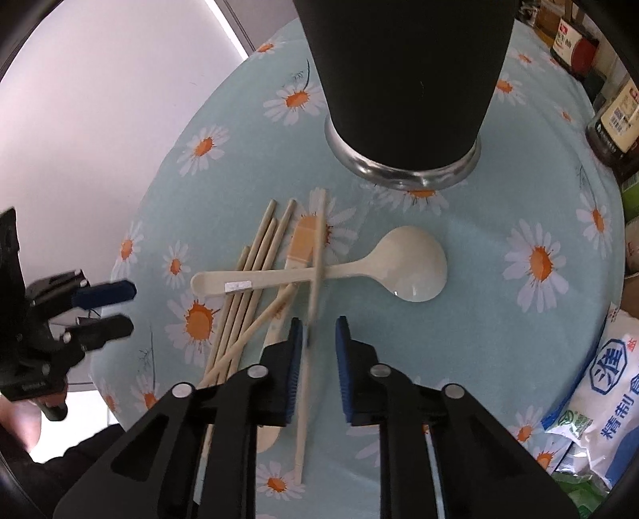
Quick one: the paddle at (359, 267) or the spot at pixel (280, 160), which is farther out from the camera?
The spot at pixel (280, 160), by depth.

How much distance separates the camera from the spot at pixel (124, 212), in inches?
It's roughly 40.7 inches from the lens.

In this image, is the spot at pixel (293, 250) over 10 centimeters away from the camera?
Yep

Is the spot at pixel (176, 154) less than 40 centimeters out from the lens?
Yep

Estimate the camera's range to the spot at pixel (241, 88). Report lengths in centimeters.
Looks like 21.1 centimeters.

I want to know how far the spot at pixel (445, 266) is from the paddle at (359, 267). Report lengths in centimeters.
Around 5.1 centimeters.

